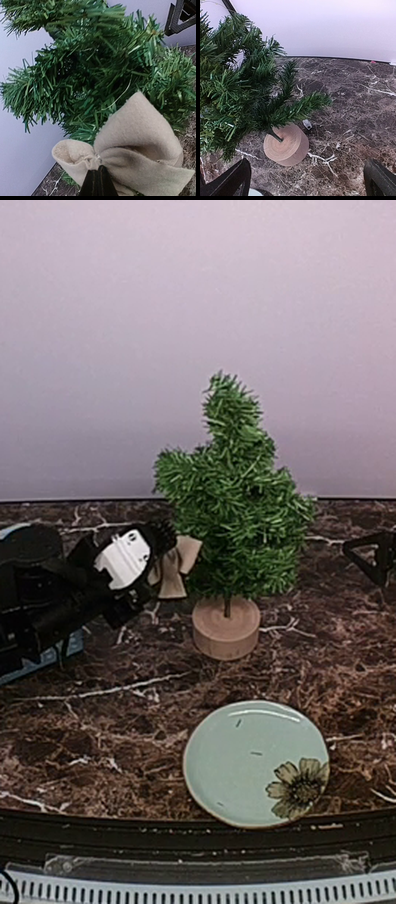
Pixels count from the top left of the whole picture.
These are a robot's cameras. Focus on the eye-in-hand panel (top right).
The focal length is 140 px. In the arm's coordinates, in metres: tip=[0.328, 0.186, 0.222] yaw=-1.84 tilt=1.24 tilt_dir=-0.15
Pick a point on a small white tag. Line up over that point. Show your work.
Small white tag: pixel (308, 124)
Going straight down, the gripper lands at: (344, 192)
Gap right in the picture ≈ -0.070 m
Gap up in the picture ≈ 0.180 m
Picture right, in the arm's axes = (cos(yaw), sin(yaw)) = (cos(-1.84), sin(-1.84)) = (-0.266, -0.964)
Picture up, in the arm's axes = (-sin(yaw), cos(yaw)) = (0.964, -0.266)
Move = gap right × picture right + gap up × picture up = -0.070 × (-0.266, -0.964) + 0.180 × (0.964, -0.266) = (0.192, 0.020) m
Goal = tip + move = (0.328, 0.186) + (0.192, 0.020) = (0.520, 0.206) m
Distance to move = √(0.192² + 0.020²) = 0.193 m
Already lined up (within 0.02 m)? 0.193 ≥ 0.02, so no
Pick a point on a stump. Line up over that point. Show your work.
Stump: pixel (286, 145)
Going straight down, the gripper lands at: (344, 192)
Gap right in the picture ≈ -0.115 m
Gap up in the picture ≈ 0.113 m
Picture right, in the arm's axes = (cos(yaw), sin(yaw)) = (cos(-1.84), sin(-1.84)) = (-0.266, -0.964)
Picture up, in the arm's axes = (-sin(yaw), cos(yaw)) = (0.964, -0.266)
Move = gap right × picture right + gap up × picture up = -0.115 × (-0.266, -0.964) + 0.113 × (0.964, -0.266) = (0.140, 0.081) m
Goal = tip + move = (0.328, 0.186) + (0.140, 0.081) = (0.468, 0.267) m
Distance to move = √(0.140² + 0.081²) = 0.162 m
Already lined up (within 0.02 m)? 0.162 ≥ 0.02, so no
